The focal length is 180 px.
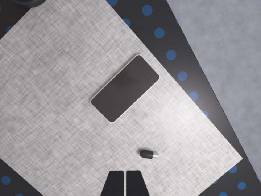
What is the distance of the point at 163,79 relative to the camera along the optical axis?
381mm

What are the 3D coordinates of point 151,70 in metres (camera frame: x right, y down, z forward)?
(0.042, -0.054, 0.369)

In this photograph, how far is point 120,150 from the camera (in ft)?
1.322

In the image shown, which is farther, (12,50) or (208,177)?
(208,177)

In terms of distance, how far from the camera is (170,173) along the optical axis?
0.416m

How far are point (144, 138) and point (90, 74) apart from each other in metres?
0.179

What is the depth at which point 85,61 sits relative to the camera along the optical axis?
0.369 meters

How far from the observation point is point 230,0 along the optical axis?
1.027 metres

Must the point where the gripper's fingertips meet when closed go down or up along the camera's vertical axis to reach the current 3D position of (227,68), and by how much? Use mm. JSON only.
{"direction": "up", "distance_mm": 211}

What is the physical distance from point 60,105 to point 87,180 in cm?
17.8

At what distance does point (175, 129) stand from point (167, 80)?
109 millimetres

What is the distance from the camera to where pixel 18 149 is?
0.393 meters

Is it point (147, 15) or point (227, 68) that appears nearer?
point (147, 15)

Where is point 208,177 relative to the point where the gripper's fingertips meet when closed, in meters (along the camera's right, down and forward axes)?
(0.182, 0.144, 0.334)

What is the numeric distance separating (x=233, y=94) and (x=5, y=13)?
1.159 m

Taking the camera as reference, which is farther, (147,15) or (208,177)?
(208,177)

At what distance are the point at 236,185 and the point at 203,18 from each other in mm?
908

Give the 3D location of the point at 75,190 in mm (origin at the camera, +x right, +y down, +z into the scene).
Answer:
(-124, 208, 414)

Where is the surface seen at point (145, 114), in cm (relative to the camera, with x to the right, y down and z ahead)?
(3.3, 3.6, 39.2)

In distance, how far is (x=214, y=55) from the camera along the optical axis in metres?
1.073

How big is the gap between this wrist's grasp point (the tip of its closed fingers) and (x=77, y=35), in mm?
333

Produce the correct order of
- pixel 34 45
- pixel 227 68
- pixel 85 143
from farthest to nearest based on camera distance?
pixel 227 68 > pixel 85 143 > pixel 34 45

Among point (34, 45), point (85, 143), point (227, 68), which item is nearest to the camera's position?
point (34, 45)

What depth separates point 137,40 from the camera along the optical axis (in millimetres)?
367

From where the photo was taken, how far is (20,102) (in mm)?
377

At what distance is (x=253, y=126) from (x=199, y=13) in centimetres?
76.8

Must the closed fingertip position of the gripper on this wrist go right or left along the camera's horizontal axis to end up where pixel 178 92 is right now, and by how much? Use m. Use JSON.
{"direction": "right", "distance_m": 0.103}
